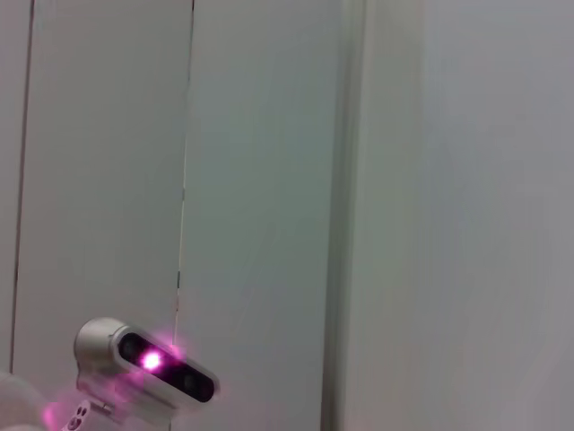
- What is the range offset of pixel (94,221) behind pixel (464,232)? Tell me briefly.
- Looks like 0.63 meters.
- How much distance lies between pixel (94,221) and pixel (464,232), point to point? Tell me briefly.
- About 0.98 meters apart.
- How far into the scene is pixel (295,114), counting from the camera? Tell me briefly.
- It's about 1.39 meters away.
- Depth of pixel (71,171) from the viewer? Tell me briefly.
- Maybe 1.41 meters.
- the depth at pixel (82,223)? Tell me briefly.
- 1.40 meters or so.
- Pixel (120,305) — depth? Tell me briefly.
- It's 1.38 meters away.
